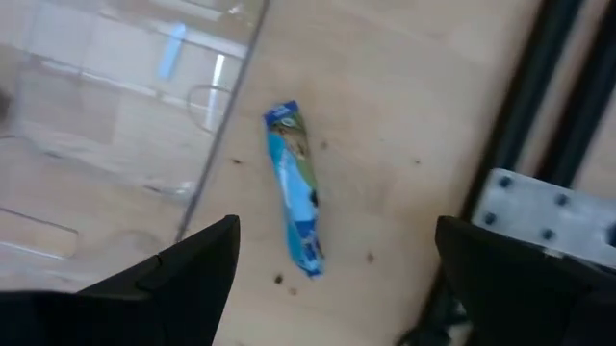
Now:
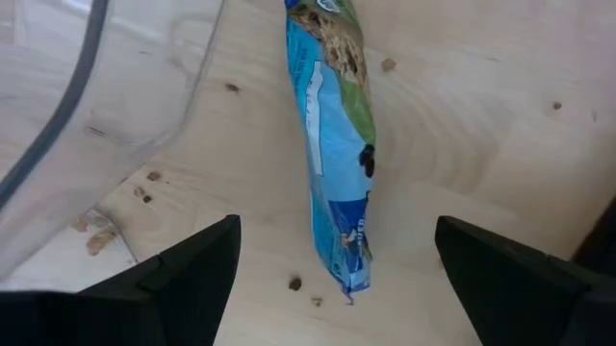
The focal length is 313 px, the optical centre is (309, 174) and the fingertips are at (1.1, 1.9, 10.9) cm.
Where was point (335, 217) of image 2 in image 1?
[299, 231]
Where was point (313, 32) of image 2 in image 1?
[280, 136]
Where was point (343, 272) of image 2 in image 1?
[305, 263]
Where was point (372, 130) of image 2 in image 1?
[315, 182]
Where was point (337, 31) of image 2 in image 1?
[292, 135]
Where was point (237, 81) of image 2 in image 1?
[240, 158]
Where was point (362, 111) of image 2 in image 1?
[308, 172]
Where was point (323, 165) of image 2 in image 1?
[290, 202]
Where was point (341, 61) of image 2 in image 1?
[295, 149]
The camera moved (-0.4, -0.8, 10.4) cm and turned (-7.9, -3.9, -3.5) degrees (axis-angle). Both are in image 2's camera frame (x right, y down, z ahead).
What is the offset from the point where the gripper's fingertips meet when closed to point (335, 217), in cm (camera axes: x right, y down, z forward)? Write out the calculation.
Match in image 1: (299, 231)
Lens distortion: small
With the camera's turn undone = (299, 231) rotated by (7.9, 3.9, 3.5) degrees = (318, 187)
Disparity in y = 187 - 217 = -30 px
Pixels from centre = 187 - 174 = 13 px
Depth = (focal length * move down - pixels from centre * move ahead) / disparity = (313 * (-0.8) - 13 * 10.4) / (-30) = (-250.4 - 135.2) / (-30) = -385.6 / (-30) = 12.9 cm
Right of the camera = (x - centre x) * depth / focal length = (335 - 309) * 12.9 / 313 = 1.1 cm
Down from the camera = (y - centre y) * depth / focal length = (217 - 174) * 12.9 / 313 = 1.8 cm
From the fingertips = (right, down, depth) - fingertips = (1.1, 1.8, 12.9) - (1.1, 1.9, 10.9) = (0.0, -0.1, 2.0) cm
Would closing now pinch that exact spot? no
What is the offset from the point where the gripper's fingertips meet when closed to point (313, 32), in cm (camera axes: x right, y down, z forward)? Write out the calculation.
Match in image 1: (280, 136)
Lens distortion: small
With the camera's turn undone = (280, 136) rotated by (7.9, 3.9, 3.5) degrees = (305, 90)
Disparity in y = 90 - 32 = 58 px
Pixels from centre = 90 - 174 = -84 px
Depth = (focal length * move down - pixels from centre * move ahead) / disparity = (313 * (-0.8) - (-84) * 10.4) / 58 = (-250.4 - (-873.6)) / 58 = 623.2 / 58 = 10.7 cm
Right of the camera = (x - centre x) * depth / focal length = (313 - 309) * 10.7 / 313 = 0.1 cm
Down from the camera = (y - centre y) * depth / focal length = (32 - 174) * 10.7 / 313 = -4.9 cm
From the fingertips = (right, down, depth) - fingertips = (0.1, -4.9, 10.7) - (1.1, 1.9, 10.9) = (-1.0, -6.8, -0.2) cm
Would closing now pinch that exact spot? no
